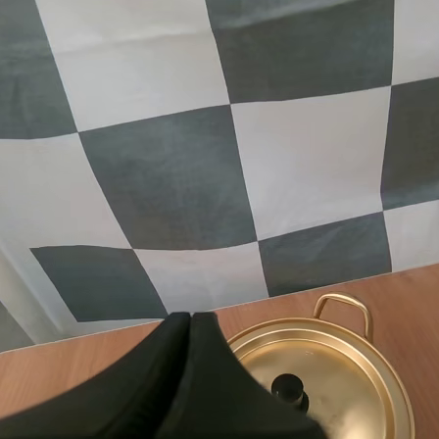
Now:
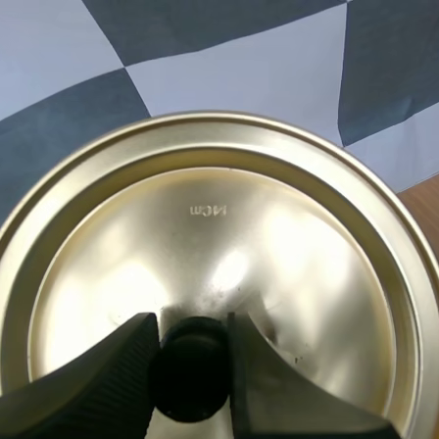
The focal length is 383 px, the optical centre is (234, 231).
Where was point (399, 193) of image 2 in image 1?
[430, 266]
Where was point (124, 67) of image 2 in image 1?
[230, 104]
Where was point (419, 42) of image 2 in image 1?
out of view
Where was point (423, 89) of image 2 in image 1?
out of view
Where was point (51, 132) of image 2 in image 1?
[168, 135]
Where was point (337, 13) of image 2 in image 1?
[382, 93]
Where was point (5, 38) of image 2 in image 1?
[165, 66]
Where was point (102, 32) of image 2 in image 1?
[224, 75]
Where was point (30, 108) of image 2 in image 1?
[162, 114]
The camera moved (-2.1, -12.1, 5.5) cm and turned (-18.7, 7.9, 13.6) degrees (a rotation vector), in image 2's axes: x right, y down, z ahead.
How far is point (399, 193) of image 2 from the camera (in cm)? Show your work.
In image 1: (430, 266)
Lens distortion: small
Without the rotation = (430, 266) rotated by (18.7, -7.9, -13.6) degrees = (362, 101)
Parallax in y = 101 - 193 = -92 px
Pixels from centre = 101 - 231 = -130 px
Depth = (focal length · move down - pixels from centre · move ahead) / parallax = (383 · (-12.1) - (-130) · 5.5) / (-92) = (-4634.3 - (-715)) / (-92) = -3919.3 / (-92) = 42.6 cm
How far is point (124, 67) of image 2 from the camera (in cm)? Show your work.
In image 1: (230, 104)
Lens distortion: small
Without the rotation = (230, 104) rotated by (18.7, -7.9, -13.6) degrees = (118, -48)
Parallax in y = -48 - 67 = -115 px
Pixels from centre = -48 - 231 = -279 px
Depth = (focal length · move down - pixels from centre · move ahead) / parallax = (383 · (-12.1) - (-279) · 5.5) / (-115) = (-4634.3 - (-1534.5)) / (-115) = -3099.8 / (-115) = 27.0 cm
